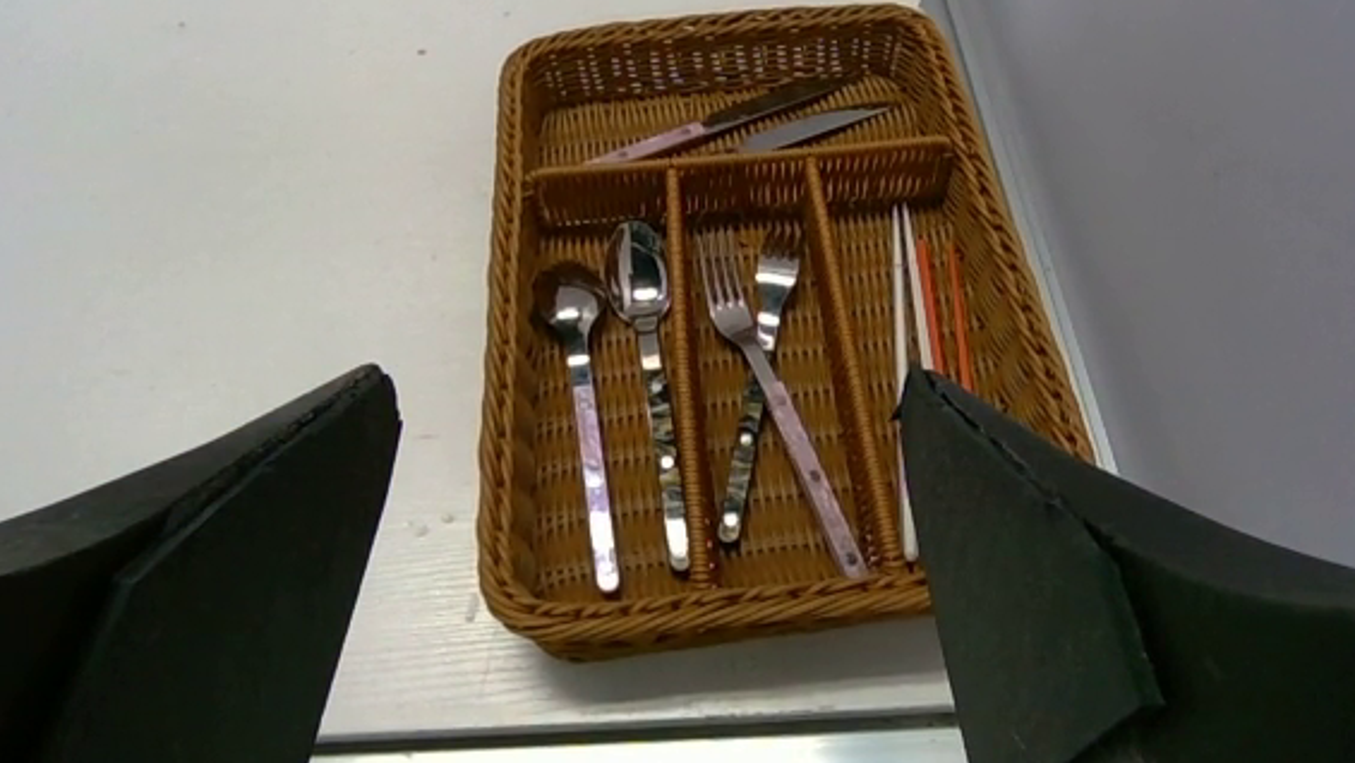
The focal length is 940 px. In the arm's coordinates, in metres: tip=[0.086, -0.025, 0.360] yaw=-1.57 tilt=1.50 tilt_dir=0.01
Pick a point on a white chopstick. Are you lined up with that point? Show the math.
White chopstick: pixel (902, 329)
Spot straight below the gripper: (714, 751)
Error right in the image ≈ 0.112 m
Error up in the image ≈ 0.221 m
Image right, in the arm's axes = (cos(yaw), sin(yaw)) = (cos(-1.57), sin(-1.57)) = (0.001, -1.000)
Image up, in the arm's axes = (-sin(yaw), cos(yaw)) = (1.000, 0.001)
Move = error right × image right + error up × image up = 0.112 × (0.001, -1.000) + 0.221 × (1.000, 0.001) = (0.221, -0.112) m
Target = tip + move = (0.086, -0.025) + (0.221, -0.112) = (0.307, -0.137) m
Length of the move = √(0.221² + (-0.112)²) = 0.248 m
Lined up (within 0.02 m)? 0.248 ≥ 0.02, so no
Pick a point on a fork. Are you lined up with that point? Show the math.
Fork: pixel (715, 250)
Spot straight below the gripper: (714, 751)
Error right in the image ≈ 0.003 m
Error up in the image ≈ 0.281 m
Image right, in the arm's axes = (cos(yaw), sin(yaw)) = (cos(-1.57), sin(-1.57)) = (0.001, -1.000)
Image up, in the arm's axes = (-sin(yaw), cos(yaw)) = (1.000, 0.001)
Move = error right × image right + error up × image up = 0.003 × (0.001, -1.000) + 0.281 × (1.000, 0.001) = (0.281, -0.003) m
Target = tip + move = (0.086, -0.025) + (0.281, -0.003) = (0.367, -0.028) m
Length of the move = √(0.281² + (-0.003)²) = 0.281 m
Lined up (within 0.02 m)? 0.281 ≥ 0.02, so no
